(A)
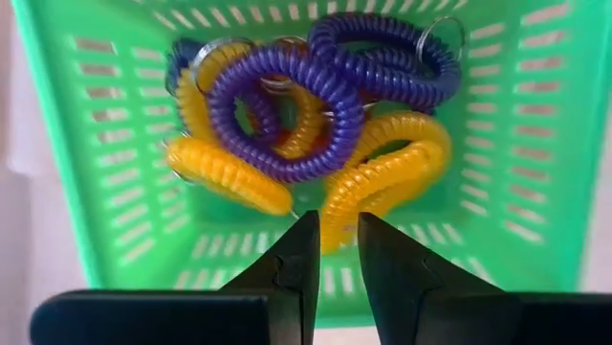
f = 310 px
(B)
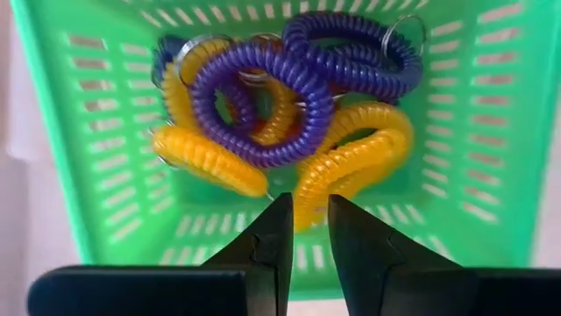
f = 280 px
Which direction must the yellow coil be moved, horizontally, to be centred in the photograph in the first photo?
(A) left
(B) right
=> B
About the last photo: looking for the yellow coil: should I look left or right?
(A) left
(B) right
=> A
